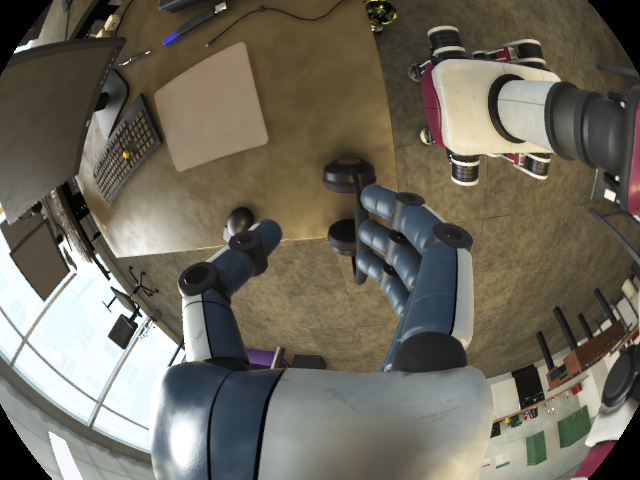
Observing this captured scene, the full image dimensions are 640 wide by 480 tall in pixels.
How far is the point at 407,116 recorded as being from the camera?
869 mm

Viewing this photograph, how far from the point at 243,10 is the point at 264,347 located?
3.004m

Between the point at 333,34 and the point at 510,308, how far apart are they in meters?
2.452

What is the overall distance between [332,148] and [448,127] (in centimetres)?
33.4

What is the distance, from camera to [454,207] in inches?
42.72

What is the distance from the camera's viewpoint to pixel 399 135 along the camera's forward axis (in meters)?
0.934

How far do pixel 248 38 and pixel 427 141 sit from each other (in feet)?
2.979

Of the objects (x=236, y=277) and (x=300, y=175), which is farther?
(x=300, y=175)

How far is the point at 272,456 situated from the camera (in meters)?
0.018

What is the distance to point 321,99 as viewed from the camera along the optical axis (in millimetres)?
297

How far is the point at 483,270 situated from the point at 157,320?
4230mm

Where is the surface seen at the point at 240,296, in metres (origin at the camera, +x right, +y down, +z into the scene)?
(-0.757, 0.538, 1.920)

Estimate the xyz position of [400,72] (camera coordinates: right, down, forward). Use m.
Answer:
(0.375, -0.780, 0.748)

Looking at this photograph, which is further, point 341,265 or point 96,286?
point 96,286

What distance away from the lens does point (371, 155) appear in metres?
0.338

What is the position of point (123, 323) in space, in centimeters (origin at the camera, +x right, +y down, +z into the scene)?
(-261.6, 111.2, 188.3)

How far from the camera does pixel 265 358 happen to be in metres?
2.483

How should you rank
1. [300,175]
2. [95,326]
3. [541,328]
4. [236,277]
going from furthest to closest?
1. [95,326]
2. [541,328]
3. [300,175]
4. [236,277]

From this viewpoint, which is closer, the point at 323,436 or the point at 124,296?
the point at 323,436

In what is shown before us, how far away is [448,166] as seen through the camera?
3.161 feet

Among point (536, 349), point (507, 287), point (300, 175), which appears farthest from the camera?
point (536, 349)

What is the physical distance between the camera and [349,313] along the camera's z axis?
5.838ft

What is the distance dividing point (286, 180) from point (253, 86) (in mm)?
186
